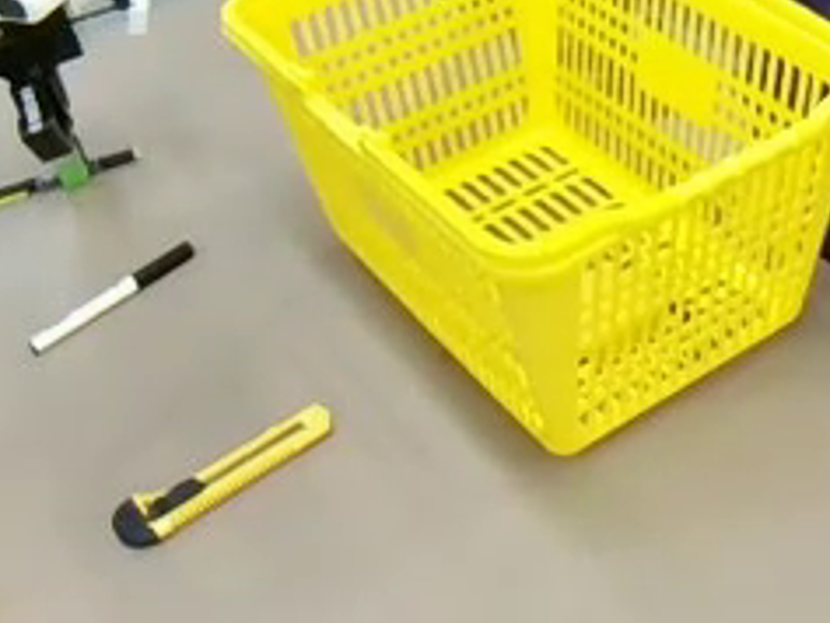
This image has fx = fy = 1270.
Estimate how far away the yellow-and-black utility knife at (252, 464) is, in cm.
75.6
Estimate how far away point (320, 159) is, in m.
0.791
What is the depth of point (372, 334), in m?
0.814
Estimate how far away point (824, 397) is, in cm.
74.3
